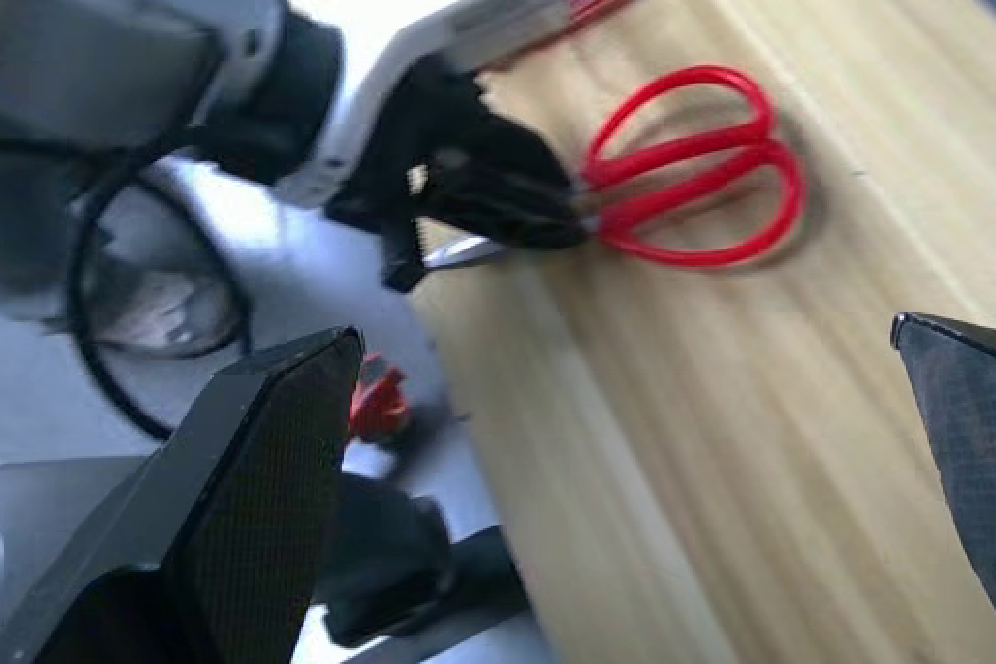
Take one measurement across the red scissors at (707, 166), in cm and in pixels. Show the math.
Physical size ≈ 8.3 cm
Opposite edges: (587, 225), (773, 135)
Size in pixels = √((773 - 587)² + (225 - 135)²) = 207 px
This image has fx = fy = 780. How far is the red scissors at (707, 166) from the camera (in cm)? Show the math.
Depth = focal length × physical size / size in pixels = 780 × 8.3 / 207 = 31.3 cm
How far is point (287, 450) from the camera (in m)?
0.080
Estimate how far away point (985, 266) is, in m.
0.294
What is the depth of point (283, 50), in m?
0.225
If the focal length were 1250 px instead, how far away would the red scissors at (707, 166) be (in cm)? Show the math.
Depth = focal length × physical size / size in pixels = 1250 × 8.3 / 207 = 50.1 cm
